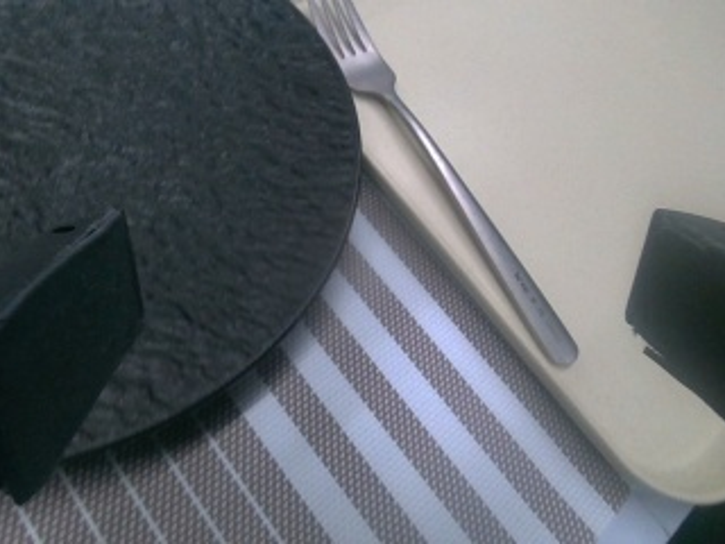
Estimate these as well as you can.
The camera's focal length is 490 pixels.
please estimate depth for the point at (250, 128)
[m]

0.181m

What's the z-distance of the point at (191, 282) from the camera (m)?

0.153m

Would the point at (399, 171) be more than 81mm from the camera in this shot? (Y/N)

Y

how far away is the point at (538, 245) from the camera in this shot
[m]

0.198m

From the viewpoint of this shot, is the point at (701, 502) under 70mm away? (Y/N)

N

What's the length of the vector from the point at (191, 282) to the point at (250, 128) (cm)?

6.4cm

